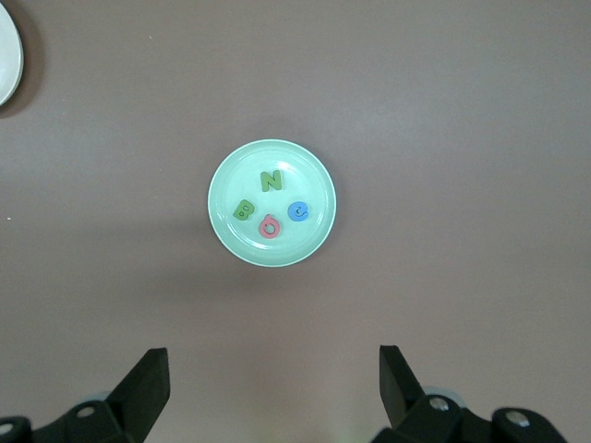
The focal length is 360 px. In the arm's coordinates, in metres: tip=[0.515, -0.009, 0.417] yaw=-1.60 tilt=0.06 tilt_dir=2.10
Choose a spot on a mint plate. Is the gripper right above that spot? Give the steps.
Mint plate: at (224, 221)
Spot straight below the gripper: (301, 222)
Error right in the image ≈ -0.121 m
Error up in the image ≈ 0.002 m
Image right, in the arm's axes = (cos(yaw), sin(yaw)) = (cos(-1.60), sin(-1.60)) = (-0.029, -1.000)
Image up, in the arm's axes = (-sin(yaw), cos(yaw)) = (1.000, -0.029)
Move = error right × image right + error up × image up = -0.121 × (-0.029, -1.000) + 0.002 × (1.000, -0.029) = (0.006, 0.121) m
Target = tip + move = (0.515, -0.009) + (0.006, 0.121) = (0.521, 0.112) m
Length of the move = √(0.006² + 0.121²) = 0.121 m
Lined up (within 0.02 m)? 0.121 ≥ 0.02, so no
